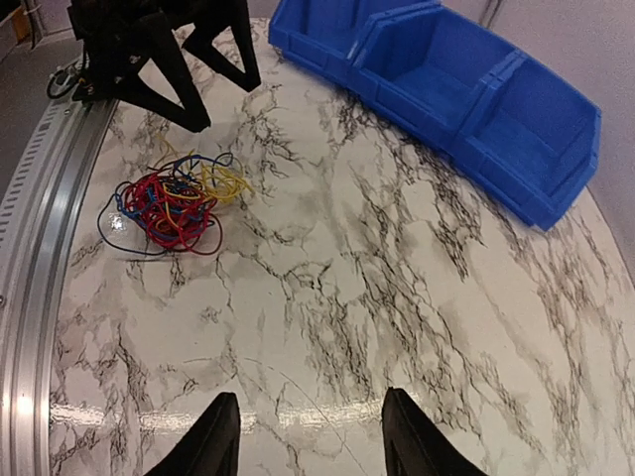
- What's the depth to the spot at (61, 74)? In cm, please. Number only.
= 42.1
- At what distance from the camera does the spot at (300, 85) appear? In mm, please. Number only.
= 441
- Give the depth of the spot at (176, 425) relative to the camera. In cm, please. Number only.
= 21.6
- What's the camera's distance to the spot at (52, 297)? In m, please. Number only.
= 0.251
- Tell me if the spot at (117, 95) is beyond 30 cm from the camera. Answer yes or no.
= no
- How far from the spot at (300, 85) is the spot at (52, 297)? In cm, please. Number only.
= 39.5
